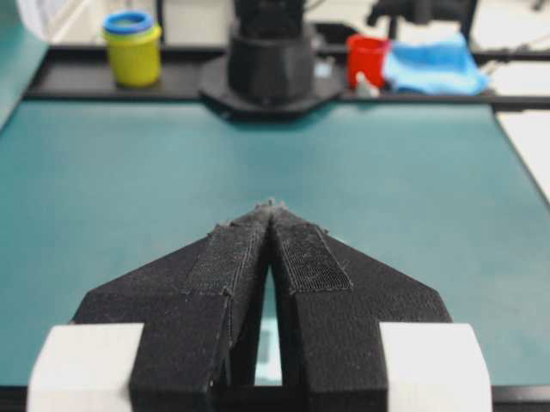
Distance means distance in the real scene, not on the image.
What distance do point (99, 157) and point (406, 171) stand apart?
266 mm

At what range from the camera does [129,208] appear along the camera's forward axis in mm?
415

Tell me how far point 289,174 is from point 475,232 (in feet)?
0.503

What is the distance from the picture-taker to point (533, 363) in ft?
0.288

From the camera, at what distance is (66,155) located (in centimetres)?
47.8

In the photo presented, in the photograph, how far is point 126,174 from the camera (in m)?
0.454

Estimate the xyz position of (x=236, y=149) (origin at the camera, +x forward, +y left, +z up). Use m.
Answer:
(0.493, 0.026, 0.048)

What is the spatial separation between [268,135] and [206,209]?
13.7cm

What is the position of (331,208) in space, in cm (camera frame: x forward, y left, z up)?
(41.7, -5.0, -0.4)

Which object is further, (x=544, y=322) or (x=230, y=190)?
(x=230, y=190)

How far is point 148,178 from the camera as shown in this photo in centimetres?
44.9

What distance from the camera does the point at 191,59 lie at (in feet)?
2.204

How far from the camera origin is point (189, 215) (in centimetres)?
40.6

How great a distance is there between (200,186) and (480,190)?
0.227 meters

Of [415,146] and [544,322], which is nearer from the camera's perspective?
[544,322]

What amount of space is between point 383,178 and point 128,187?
209 mm

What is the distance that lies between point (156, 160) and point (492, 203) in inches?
10.96

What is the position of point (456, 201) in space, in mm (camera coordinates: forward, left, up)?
(428, -150, 1)

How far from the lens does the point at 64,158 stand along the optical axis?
18.71 inches

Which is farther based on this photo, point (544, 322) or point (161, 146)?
point (161, 146)

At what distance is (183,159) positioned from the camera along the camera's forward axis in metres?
0.477
